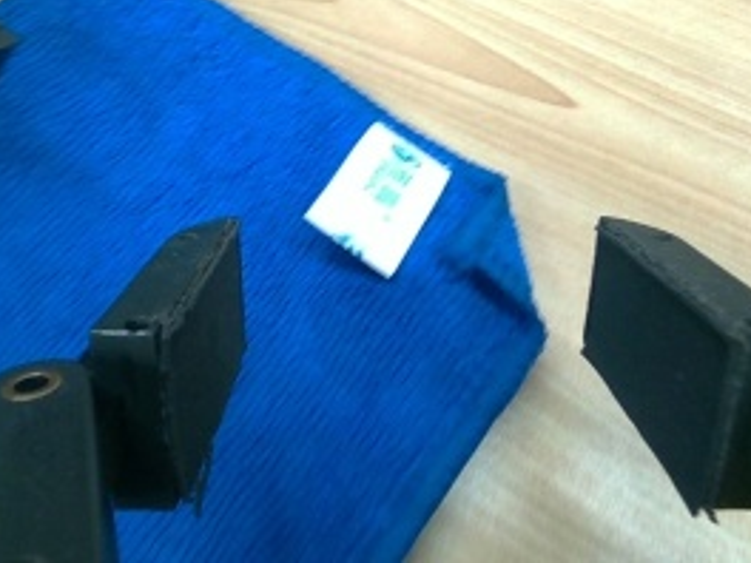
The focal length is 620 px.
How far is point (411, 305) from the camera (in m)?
0.127
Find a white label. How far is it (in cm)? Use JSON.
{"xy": [382, 197], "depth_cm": 12.7}
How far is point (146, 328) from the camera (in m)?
0.066
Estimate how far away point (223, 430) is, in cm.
11.9
